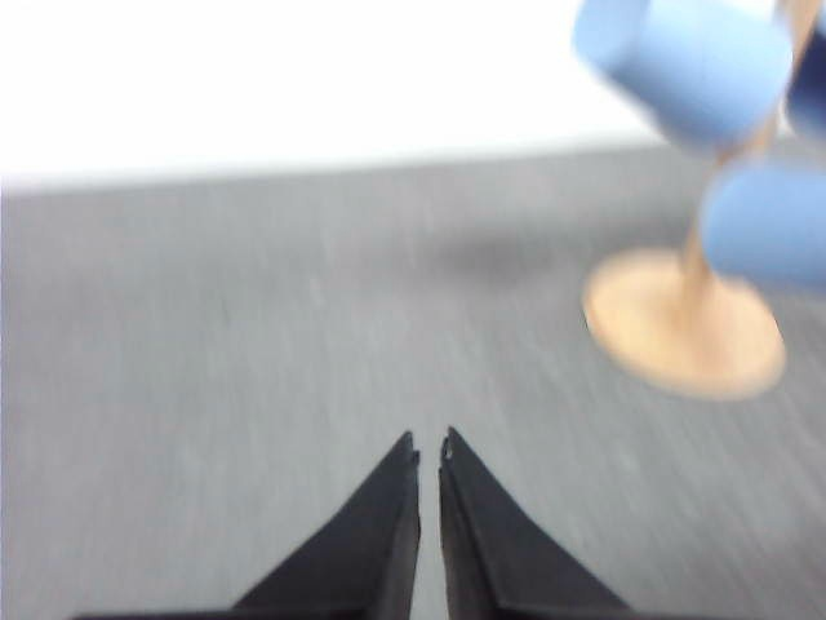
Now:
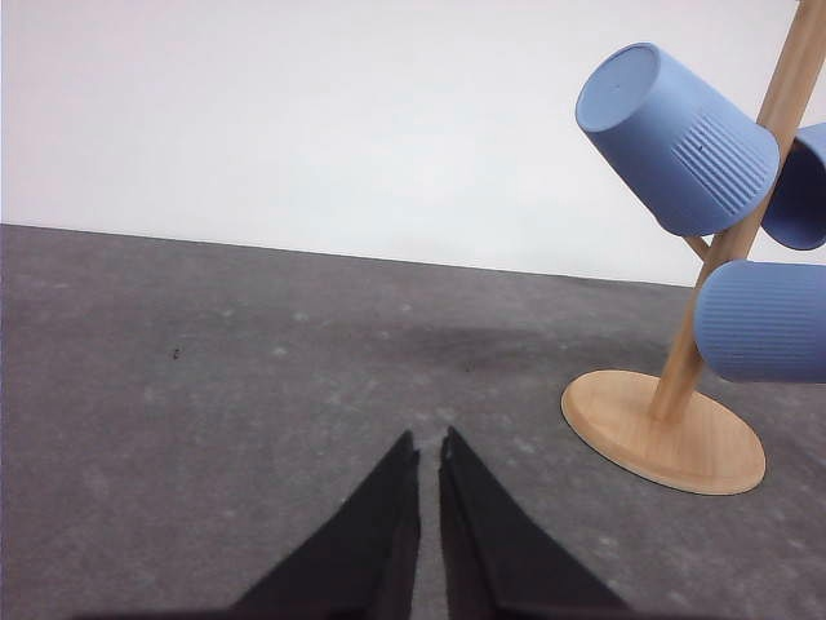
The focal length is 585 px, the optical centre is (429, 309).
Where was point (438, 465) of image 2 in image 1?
on the gripper
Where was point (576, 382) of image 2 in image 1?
[596, 281]
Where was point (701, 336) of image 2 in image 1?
[711, 252]
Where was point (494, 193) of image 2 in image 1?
[507, 65]
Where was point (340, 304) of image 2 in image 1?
[364, 221]
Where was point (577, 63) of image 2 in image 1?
out of view
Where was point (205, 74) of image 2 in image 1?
out of view
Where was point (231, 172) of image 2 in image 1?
[233, 92]
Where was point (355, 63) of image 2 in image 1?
out of view
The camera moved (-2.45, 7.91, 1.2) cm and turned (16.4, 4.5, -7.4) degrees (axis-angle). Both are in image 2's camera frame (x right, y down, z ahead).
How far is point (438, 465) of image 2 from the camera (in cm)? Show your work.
Same point in image 1: it moves with the camera, so can't triangulate
Depth ≈ 10.8 cm
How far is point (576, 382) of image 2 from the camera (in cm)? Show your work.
Same point in image 1: (596, 281)
Lens distortion: small
Without the rotation = (596, 281) rotated by (-16.4, -4.5, 7.4) degrees = (543, 469)
Parallax in y = 469 − 382 = 87 px
Pixels from centre = 469 − 309 = 160 px
Depth = (focal length × move down − pixels from centre × move ahead) / parallax = (585 × 7.91 − 160 × 1.2) / 87 = (4627.35 − 192) / 87 = 4435.35 / 87 = 51.0 cm
